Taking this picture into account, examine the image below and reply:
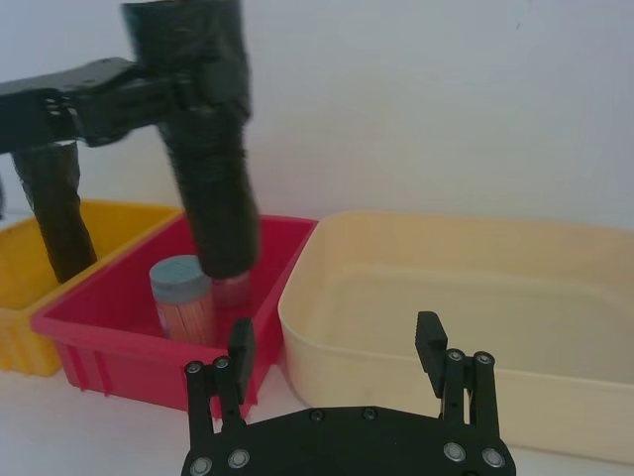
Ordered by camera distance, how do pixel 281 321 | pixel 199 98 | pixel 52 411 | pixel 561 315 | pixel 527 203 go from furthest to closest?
1. pixel 527 203
2. pixel 561 315
3. pixel 52 411
4. pixel 281 321
5. pixel 199 98

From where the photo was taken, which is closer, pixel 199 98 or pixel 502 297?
pixel 199 98

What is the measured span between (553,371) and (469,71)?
319 mm

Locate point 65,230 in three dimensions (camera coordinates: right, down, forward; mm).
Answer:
(-282, -8, 435)

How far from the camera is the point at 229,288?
409mm

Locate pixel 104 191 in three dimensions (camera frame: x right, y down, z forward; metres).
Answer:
(-0.332, -0.071, 0.606)

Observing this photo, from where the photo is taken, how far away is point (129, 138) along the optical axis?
1.816ft

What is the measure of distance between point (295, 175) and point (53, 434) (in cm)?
36.9

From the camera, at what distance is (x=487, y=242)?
461mm

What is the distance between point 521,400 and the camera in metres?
0.240

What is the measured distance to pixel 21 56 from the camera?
531 millimetres

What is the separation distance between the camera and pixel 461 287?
463 millimetres

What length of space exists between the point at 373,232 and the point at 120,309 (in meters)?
0.290

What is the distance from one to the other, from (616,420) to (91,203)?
0.586 m

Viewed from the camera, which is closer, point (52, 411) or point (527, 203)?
point (52, 411)

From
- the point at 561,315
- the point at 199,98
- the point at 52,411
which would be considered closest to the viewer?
the point at 199,98

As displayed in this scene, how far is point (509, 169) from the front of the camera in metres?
0.468

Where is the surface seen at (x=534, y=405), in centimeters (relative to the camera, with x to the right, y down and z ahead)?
(13.5, 10.5, 24.1)

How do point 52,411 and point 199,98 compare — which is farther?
point 52,411

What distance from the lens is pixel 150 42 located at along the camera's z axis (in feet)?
0.577

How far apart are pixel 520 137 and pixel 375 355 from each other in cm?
34.3

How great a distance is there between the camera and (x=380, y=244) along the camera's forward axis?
0.484 meters

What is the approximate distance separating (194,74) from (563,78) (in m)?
0.413
